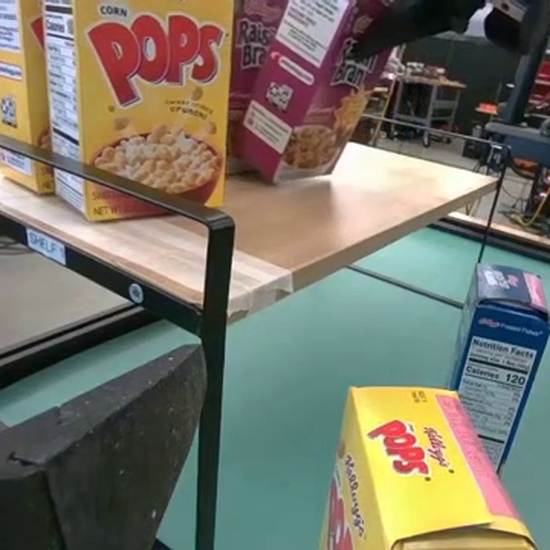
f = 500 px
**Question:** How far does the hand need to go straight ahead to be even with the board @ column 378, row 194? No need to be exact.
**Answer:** 26 cm

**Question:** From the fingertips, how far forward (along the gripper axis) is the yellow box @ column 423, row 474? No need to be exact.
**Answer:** 2 cm

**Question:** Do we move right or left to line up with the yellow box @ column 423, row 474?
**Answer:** right

